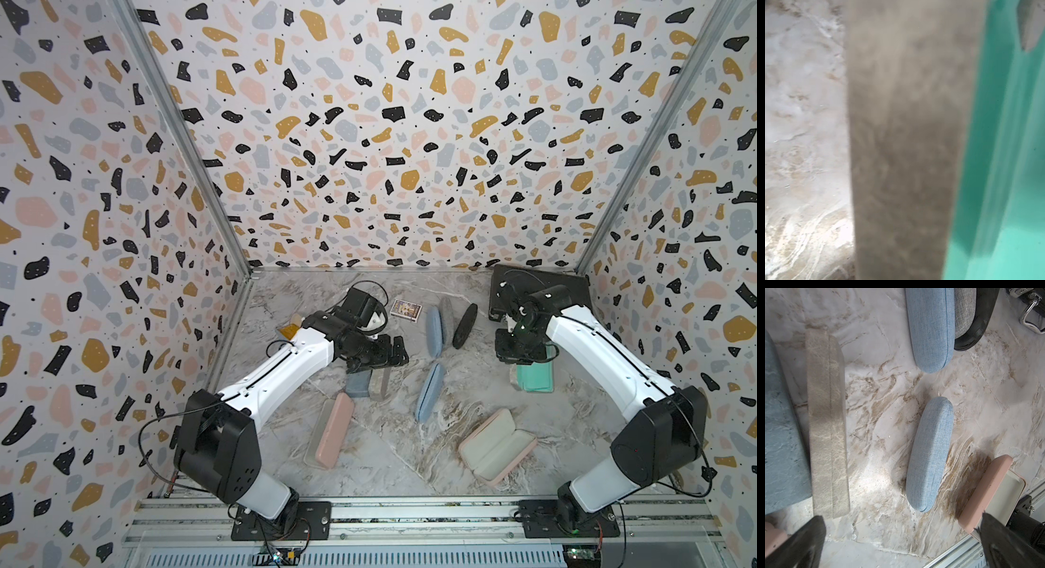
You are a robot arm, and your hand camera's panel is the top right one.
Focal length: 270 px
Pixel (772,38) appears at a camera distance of 8.5 in.
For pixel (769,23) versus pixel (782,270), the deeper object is pixel (782,270).
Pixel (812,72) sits 8.8 in from the camera.
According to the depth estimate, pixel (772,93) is 8.8 in from the camera.
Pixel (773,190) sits 9.3 in from the camera.
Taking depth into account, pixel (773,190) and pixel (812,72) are 4.1 in apart.
